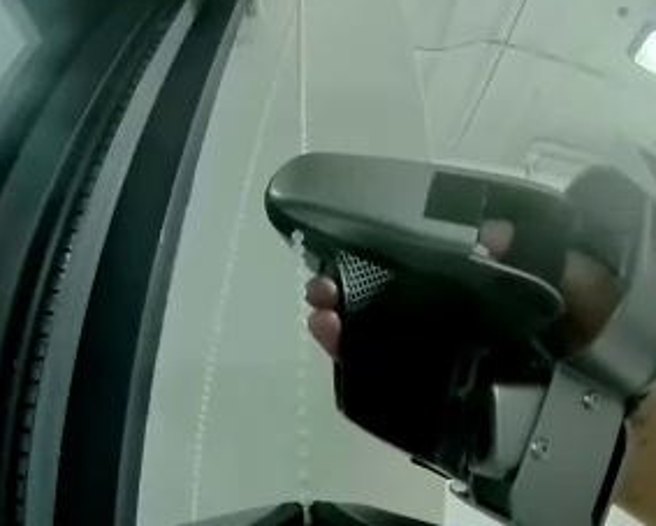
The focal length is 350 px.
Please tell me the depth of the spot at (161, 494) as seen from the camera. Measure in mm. 202 millimeters.
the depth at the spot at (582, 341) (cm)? 8.4 centimeters.
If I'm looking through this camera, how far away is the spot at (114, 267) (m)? 0.239 meters.
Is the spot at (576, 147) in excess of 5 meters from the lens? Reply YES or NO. NO.
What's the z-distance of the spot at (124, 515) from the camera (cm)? 17.3 centimeters.
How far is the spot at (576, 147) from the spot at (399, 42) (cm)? 224.1 centimeters.
